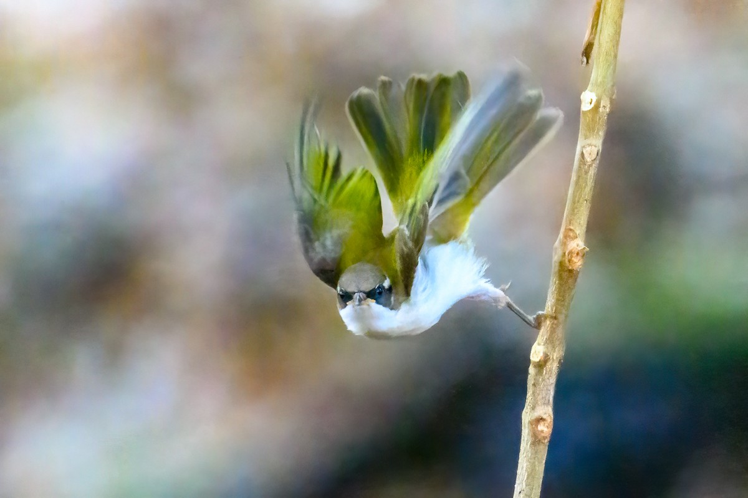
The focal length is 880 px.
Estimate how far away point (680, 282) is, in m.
0.256
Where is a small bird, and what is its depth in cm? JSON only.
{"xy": [419, 190], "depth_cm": 22.8}
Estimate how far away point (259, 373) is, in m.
0.277
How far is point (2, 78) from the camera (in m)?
0.279
